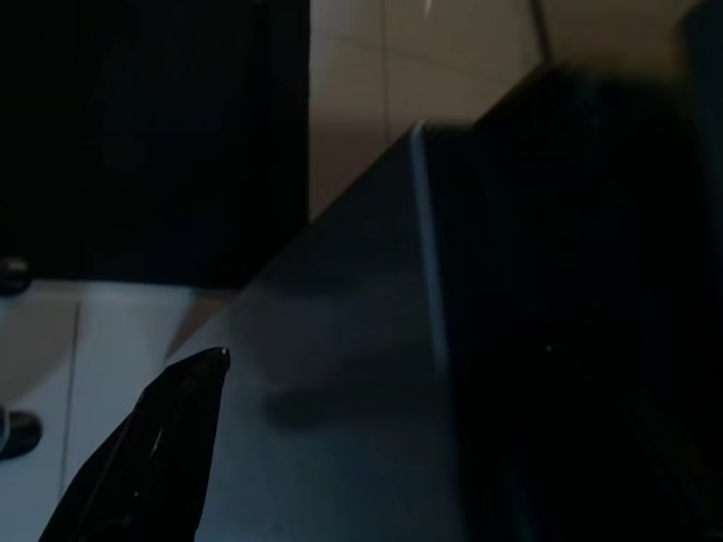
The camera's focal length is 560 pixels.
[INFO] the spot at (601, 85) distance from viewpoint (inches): 4.2
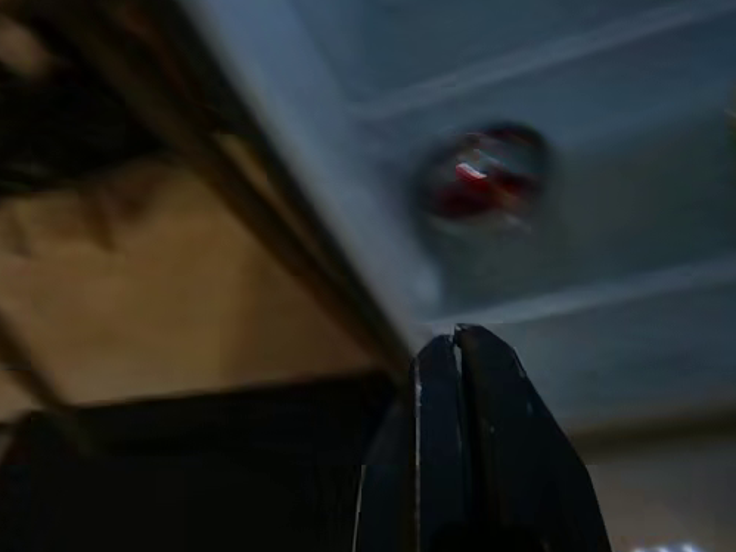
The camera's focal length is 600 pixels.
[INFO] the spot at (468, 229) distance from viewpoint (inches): 24.8
